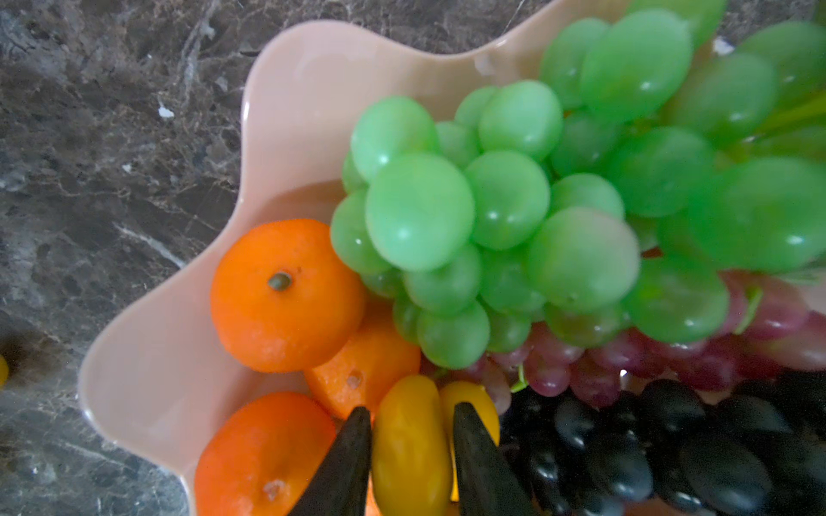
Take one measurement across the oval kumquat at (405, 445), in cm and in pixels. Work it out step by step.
Physical size ≈ 2.2 cm
Endpoints: (373, 445), (448, 445)
Size in pixels = 448 - 373 = 75 px
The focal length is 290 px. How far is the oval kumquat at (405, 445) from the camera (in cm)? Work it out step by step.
Depth = focal length · physical size / size in pixels = 290 · 2.2 / 75 = 8.5 cm
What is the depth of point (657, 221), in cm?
7.0
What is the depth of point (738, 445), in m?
0.08
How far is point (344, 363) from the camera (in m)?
0.10
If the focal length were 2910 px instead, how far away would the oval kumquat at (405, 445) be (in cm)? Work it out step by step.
Depth = focal length · physical size / size in pixels = 2910 · 2.2 / 75 = 85.4 cm
